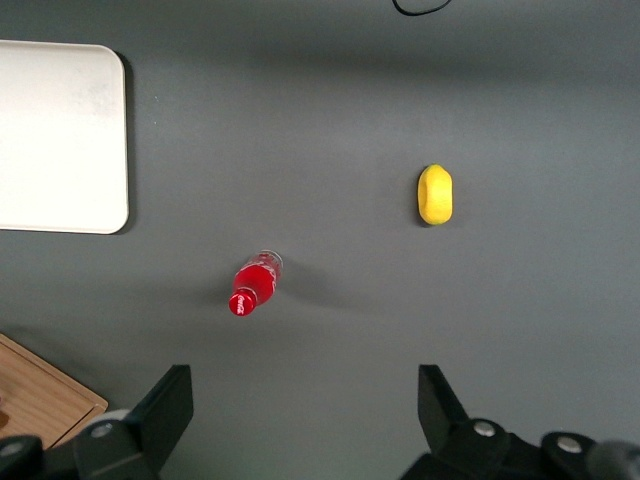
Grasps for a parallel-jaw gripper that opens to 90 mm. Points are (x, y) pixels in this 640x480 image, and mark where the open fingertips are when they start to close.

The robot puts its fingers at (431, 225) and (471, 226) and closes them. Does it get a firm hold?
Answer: No

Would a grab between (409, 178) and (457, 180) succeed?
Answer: Yes

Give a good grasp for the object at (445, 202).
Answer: [[410, 200], [454, 189]]

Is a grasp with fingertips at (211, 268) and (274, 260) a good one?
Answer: No

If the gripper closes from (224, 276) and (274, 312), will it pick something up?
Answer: Yes

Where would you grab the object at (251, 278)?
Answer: [[222, 275], [277, 312]]

